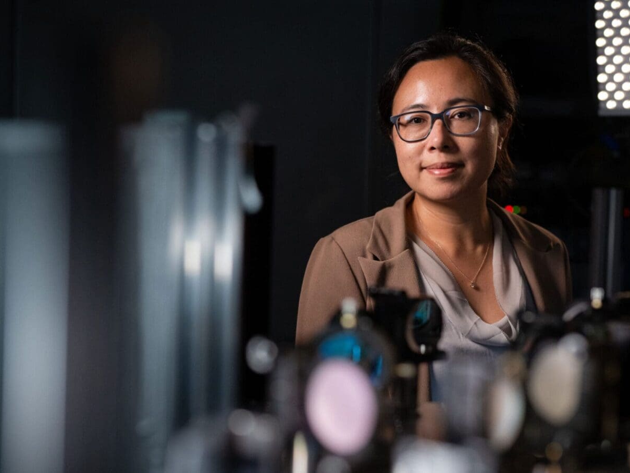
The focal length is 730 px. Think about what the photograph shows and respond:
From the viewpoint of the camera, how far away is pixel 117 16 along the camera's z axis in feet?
6.48

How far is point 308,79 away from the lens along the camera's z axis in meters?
2.24

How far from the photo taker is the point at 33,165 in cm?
189

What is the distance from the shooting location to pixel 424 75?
1423 millimetres

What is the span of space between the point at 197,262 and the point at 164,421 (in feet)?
1.44

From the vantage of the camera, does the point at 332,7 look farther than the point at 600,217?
Yes

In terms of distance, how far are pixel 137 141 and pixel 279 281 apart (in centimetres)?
59

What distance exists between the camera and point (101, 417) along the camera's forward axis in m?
1.97

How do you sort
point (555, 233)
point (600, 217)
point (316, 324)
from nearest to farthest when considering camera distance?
point (316, 324) < point (600, 217) < point (555, 233)

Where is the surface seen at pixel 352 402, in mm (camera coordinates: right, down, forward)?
(40, 181, 798)

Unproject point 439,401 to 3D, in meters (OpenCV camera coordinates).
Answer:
(0.18, 0.24, 1.05)

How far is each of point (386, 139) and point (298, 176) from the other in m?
0.29

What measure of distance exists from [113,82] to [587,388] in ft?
5.14

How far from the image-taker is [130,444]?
2.00 m

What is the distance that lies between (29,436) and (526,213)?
1.47 m

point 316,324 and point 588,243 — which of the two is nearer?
point 316,324

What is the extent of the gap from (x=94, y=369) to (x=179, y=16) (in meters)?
0.99

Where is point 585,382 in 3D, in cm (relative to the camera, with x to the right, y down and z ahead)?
(30, 16, 82)

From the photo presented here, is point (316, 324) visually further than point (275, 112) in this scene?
No

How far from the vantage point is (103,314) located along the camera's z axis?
1.94 m

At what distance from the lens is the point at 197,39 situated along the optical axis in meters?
2.08

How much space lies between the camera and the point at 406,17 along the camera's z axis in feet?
7.31

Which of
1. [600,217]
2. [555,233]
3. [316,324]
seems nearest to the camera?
[316,324]
